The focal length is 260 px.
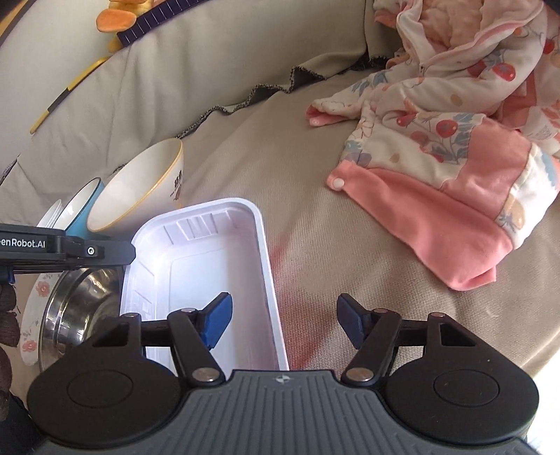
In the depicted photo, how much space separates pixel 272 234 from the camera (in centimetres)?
22.4

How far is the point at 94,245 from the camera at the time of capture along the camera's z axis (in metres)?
0.14

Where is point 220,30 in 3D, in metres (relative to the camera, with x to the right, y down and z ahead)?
(-0.133, -0.435, 0.412)

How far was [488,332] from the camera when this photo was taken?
123mm

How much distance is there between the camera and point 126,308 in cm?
16.2

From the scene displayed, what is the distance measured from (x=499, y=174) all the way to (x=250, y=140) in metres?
0.30

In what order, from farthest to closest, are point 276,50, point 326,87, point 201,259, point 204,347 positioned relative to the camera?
point 276,50
point 326,87
point 201,259
point 204,347

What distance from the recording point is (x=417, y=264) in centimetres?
16.2

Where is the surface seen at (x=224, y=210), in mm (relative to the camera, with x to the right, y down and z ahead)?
(-50, -22, 217)

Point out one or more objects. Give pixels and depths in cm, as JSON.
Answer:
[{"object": "pink flowered garment", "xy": [455, 140], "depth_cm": 16.9}, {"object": "white rectangular plastic tray", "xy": [210, 259], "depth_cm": 22.4}]

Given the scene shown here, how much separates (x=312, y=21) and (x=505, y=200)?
53.1cm

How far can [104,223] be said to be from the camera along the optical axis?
26.4cm

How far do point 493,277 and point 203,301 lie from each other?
0.22m

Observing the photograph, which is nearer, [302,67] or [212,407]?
[212,407]

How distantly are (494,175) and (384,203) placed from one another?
0.302ft

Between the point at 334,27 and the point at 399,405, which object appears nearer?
the point at 399,405

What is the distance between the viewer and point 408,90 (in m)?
0.21

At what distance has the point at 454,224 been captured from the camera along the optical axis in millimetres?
152
